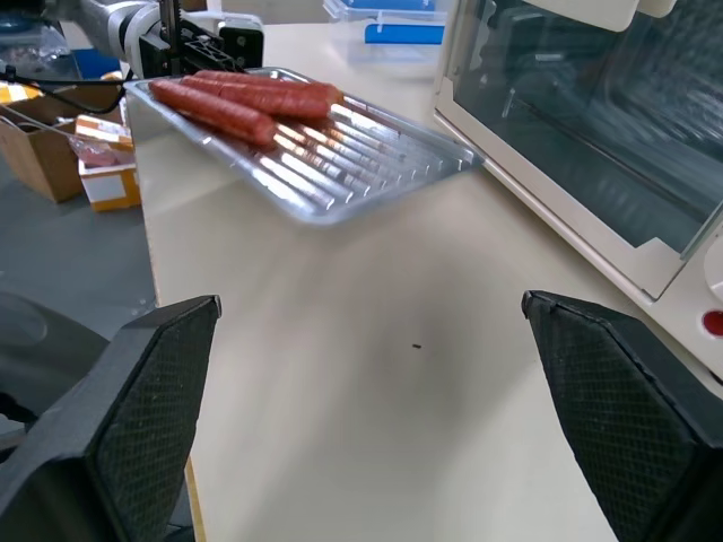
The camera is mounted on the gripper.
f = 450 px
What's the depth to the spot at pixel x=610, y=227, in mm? ~273mm
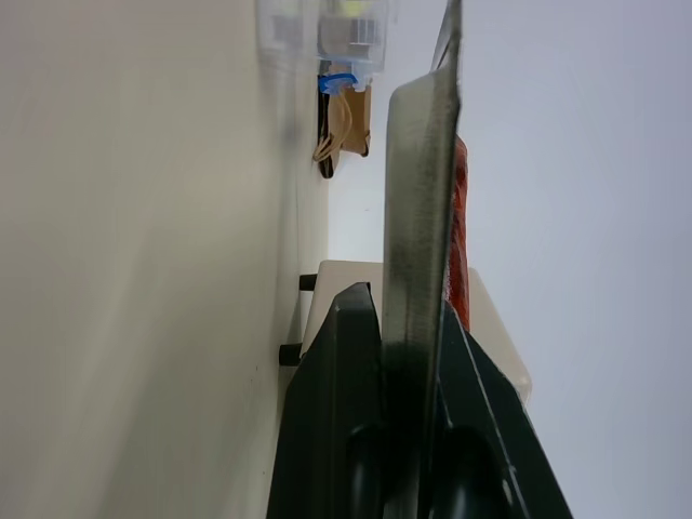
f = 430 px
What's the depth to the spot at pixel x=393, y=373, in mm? ~64mm
